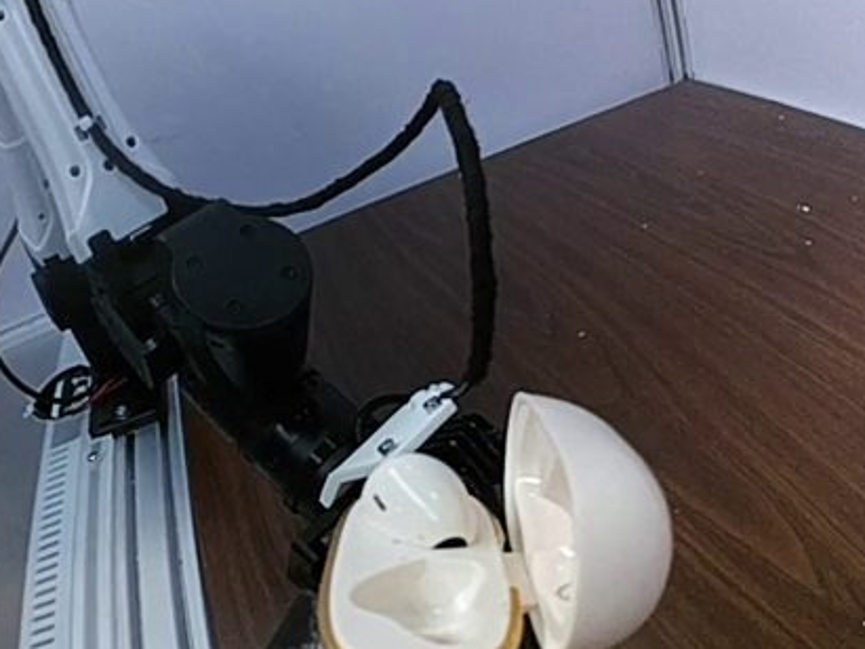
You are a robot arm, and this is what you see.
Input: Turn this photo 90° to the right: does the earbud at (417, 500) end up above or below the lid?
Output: Above
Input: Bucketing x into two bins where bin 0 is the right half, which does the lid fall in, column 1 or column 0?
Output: Column 0
